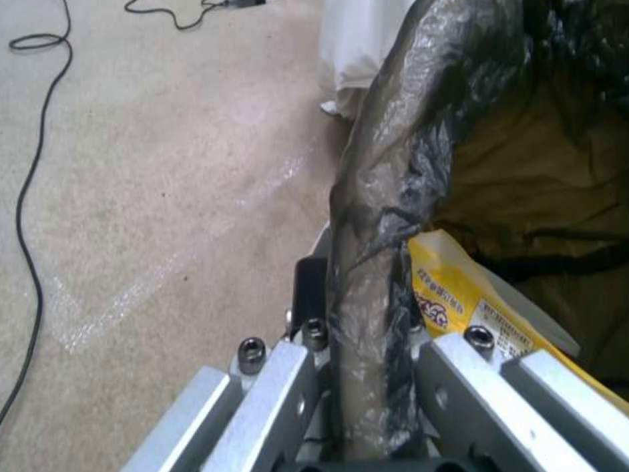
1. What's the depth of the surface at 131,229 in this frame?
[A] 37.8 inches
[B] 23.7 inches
B
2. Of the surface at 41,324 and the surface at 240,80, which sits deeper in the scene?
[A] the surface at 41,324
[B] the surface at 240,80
B
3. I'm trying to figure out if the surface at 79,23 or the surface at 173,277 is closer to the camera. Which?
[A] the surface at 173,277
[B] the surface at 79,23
A
